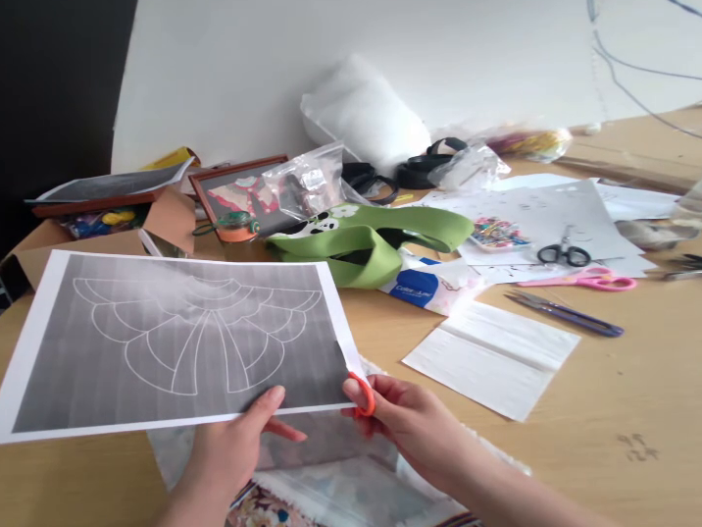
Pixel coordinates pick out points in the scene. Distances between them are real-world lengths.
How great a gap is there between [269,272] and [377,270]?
0.162m

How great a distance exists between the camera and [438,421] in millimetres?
257

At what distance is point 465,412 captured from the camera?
0.348m

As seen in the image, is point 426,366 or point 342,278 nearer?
point 426,366

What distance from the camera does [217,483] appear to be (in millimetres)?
202

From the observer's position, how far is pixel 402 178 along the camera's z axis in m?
0.922

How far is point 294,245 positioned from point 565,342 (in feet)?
1.241

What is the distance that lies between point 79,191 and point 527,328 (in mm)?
817

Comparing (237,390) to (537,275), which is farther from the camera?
(537,275)

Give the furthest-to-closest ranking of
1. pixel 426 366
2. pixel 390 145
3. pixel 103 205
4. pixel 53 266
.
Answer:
pixel 390 145
pixel 103 205
pixel 426 366
pixel 53 266

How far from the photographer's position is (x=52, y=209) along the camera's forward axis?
430 millimetres

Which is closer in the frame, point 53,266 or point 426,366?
point 53,266

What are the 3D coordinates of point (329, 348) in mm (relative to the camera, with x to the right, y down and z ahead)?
(-23, 114, 314)

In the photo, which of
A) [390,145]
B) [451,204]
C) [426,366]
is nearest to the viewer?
[426,366]

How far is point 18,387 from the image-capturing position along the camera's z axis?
5.89 inches

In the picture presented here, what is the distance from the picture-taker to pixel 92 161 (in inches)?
29.91

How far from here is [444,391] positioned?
0.369 m

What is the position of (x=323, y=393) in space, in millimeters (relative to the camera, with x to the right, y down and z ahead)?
(-25, 159, 279)

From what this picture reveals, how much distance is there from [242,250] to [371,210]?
0.245 m

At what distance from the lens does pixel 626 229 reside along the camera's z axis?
0.648 m

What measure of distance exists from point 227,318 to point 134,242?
0.227 metres

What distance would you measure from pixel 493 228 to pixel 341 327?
451 millimetres

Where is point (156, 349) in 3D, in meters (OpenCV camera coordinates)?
(-0.170, 0.102, 0.235)
